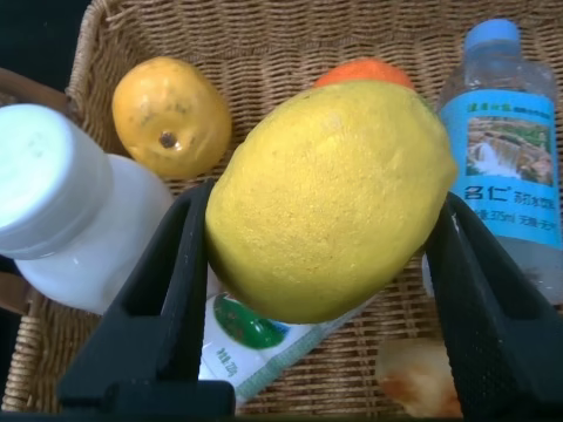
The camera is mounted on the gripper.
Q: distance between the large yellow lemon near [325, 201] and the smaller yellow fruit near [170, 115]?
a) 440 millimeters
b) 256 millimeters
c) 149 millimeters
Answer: c
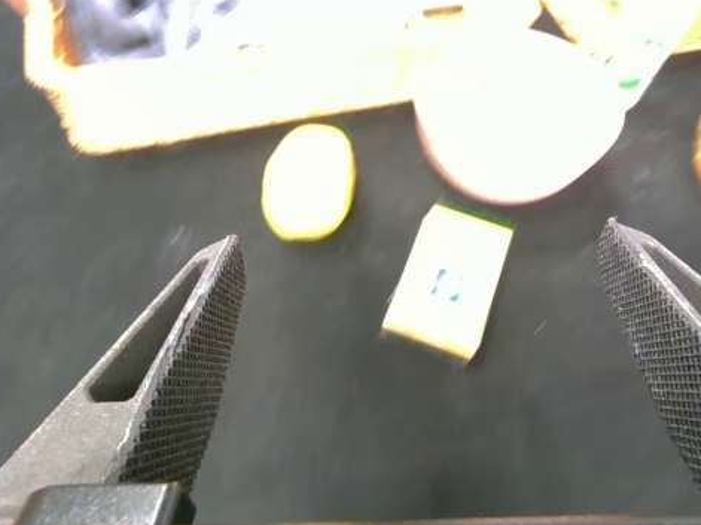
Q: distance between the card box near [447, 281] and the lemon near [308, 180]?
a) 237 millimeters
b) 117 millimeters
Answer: b
